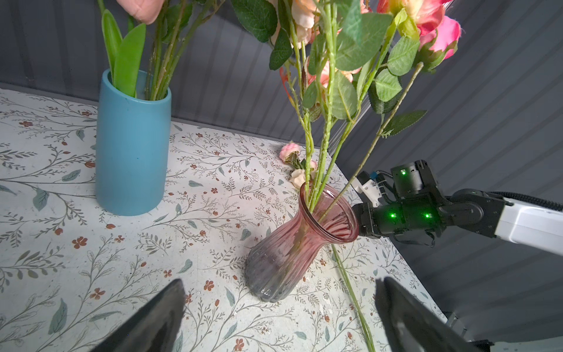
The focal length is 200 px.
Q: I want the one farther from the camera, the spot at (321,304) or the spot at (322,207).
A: the spot at (321,304)
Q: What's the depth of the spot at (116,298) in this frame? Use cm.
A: 27.1 cm
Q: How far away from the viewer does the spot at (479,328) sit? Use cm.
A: 57.3 cm
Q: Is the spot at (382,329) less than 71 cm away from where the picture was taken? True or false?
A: true
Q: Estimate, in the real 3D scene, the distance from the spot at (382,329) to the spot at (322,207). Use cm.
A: 35.7 cm
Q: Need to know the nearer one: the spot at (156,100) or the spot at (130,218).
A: the spot at (156,100)
